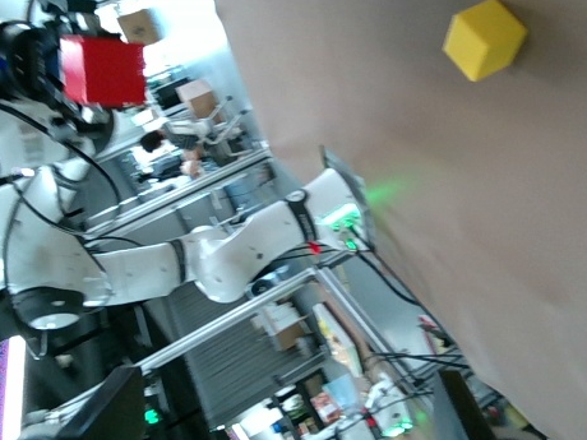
Hand cam up/down from the gripper axis for the red block:
Up.
Hand cam up/down from the gripper axis for the yellow cube at (486, 36):
Up.
L/R of the yellow cube at (486, 36) w.r.t. gripper:
Right.
lens-to-red block distance:
39.1 centimetres.
left/right shift for the red block:
Left: 16.7 centimetres.
axial distance tip to the yellow cube at (486, 36):
31.5 centimetres.
